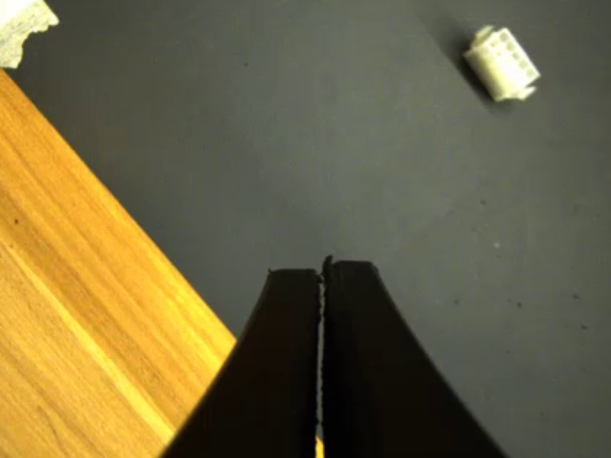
Roughly how far is the spot at column 594, row 265 from the spot at column 210, row 98 in the actual scene? Approx. 158 mm.
What is the distance between the camera and the spot at column 319, row 207? Approx. 322 mm.
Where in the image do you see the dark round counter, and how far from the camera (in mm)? Not found.
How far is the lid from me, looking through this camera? Not visible.
Locate the terminal and estimate the distance from the camera (mm). column 501, row 64, 305 mm
